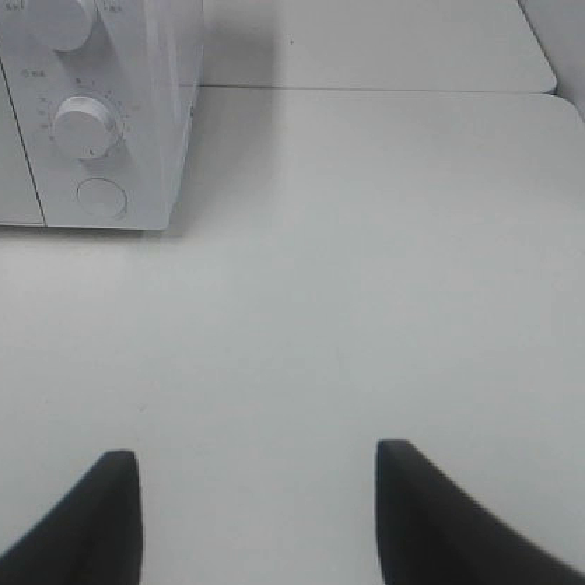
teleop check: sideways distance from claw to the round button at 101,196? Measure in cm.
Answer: left by 10 centimetres
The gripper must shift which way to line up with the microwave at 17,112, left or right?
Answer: left
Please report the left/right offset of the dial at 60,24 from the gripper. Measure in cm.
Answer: left by 10 centimetres
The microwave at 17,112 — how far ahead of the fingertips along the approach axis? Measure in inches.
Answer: ~14 inches
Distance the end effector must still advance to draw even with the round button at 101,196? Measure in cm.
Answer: ~40 centimetres
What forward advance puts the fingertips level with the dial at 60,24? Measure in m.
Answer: ~0.32 metres
